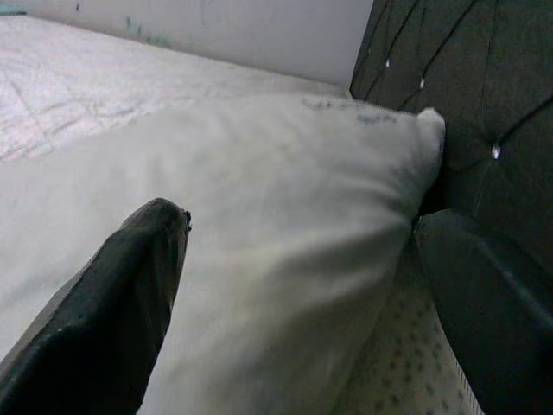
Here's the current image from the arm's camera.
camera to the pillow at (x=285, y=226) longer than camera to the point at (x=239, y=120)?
Nope
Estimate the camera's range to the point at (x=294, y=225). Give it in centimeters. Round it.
Approximately 21 cm
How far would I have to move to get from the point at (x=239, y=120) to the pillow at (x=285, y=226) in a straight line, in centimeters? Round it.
Approximately 14 cm
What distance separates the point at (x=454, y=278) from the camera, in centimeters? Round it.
Approximately 8 cm
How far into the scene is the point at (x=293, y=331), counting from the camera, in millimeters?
Approximately 161 mm
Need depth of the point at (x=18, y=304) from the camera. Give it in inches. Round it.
Approximately 6 in
